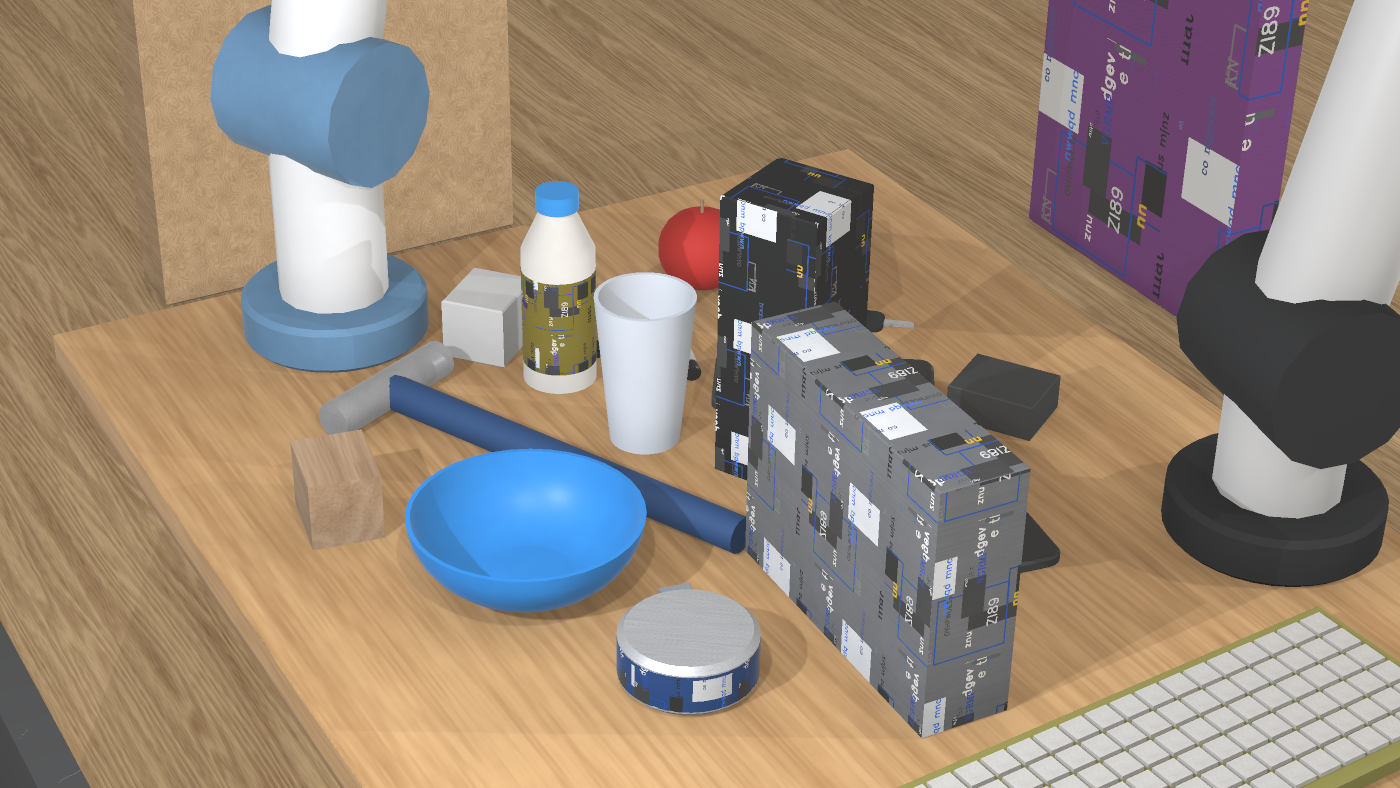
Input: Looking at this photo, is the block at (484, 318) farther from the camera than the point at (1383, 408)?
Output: yep
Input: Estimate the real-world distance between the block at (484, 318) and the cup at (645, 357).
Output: approximately 18cm
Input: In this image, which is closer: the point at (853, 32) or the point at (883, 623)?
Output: the point at (883, 623)
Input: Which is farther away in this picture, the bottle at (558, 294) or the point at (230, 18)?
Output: the point at (230, 18)
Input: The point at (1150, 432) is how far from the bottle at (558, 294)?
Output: approximately 42cm
